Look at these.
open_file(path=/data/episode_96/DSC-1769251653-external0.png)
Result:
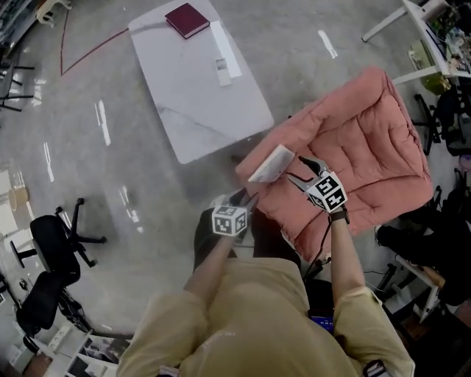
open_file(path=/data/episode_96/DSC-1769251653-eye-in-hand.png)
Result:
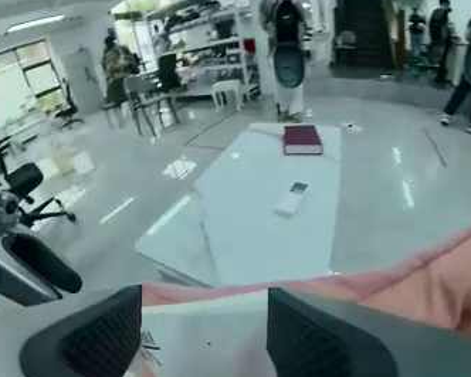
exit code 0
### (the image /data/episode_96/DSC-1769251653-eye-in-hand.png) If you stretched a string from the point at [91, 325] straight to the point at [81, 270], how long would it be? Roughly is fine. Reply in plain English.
The point at [91, 325] and the point at [81, 270] are 165 cm apart.

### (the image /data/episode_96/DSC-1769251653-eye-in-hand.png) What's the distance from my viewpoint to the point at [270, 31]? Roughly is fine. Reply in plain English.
The camera is separated from the point at [270, 31] by 202 cm.

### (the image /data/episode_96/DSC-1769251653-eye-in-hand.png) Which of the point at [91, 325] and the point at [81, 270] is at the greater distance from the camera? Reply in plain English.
As for the point at [91, 325] and the point at [81, 270], the farther away is the point at [81, 270].

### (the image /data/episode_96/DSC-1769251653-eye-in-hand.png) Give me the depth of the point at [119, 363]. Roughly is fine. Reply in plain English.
In camera coordinates, the point at [119, 363] has a depth of 6 cm.

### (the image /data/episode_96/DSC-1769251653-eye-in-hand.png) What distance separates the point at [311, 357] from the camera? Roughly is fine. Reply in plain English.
The camera is separated from the point at [311, 357] by 6 cm.

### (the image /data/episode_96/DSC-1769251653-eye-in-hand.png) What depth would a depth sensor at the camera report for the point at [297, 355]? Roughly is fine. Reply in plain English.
Along the camera's viewing axis, the point at [297, 355] is 7 cm out.

